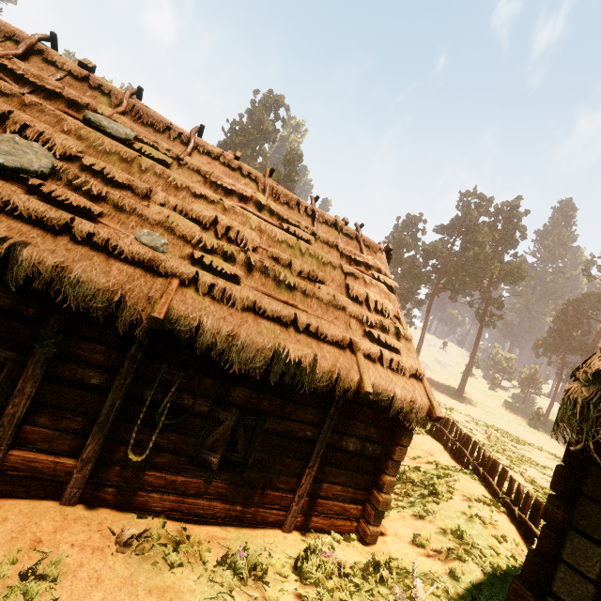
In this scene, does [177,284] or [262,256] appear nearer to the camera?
[177,284]

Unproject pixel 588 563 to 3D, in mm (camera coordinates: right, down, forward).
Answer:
(2980, 2727, 3111)

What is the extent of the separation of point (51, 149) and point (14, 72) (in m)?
2.41

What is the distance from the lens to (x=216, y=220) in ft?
21.6

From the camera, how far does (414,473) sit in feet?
34.4

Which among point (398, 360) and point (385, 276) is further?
point (385, 276)

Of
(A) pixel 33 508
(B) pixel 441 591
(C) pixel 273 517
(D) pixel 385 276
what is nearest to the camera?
(A) pixel 33 508

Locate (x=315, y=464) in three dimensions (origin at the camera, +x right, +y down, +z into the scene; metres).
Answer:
(0.30, 3.42, 6.27)

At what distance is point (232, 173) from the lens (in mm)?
8562

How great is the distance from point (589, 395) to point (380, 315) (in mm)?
5018

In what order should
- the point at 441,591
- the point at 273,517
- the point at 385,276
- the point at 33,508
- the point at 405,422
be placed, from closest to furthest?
the point at 33,508 → the point at 441,591 → the point at 273,517 → the point at 405,422 → the point at 385,276

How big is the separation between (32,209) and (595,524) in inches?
315

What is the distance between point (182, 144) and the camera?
318 inches

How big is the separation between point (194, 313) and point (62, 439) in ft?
9.16

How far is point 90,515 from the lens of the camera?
468cm

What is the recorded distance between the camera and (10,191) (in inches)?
171

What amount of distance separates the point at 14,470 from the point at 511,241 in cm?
6560

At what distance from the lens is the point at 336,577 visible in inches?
197

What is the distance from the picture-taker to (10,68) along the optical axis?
6172mm

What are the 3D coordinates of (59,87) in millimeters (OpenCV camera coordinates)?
(-5276, -4659, 6582)

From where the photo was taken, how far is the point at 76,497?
186 inches

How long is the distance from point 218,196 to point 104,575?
693 cm

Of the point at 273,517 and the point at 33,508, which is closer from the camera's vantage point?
the point at 33,508
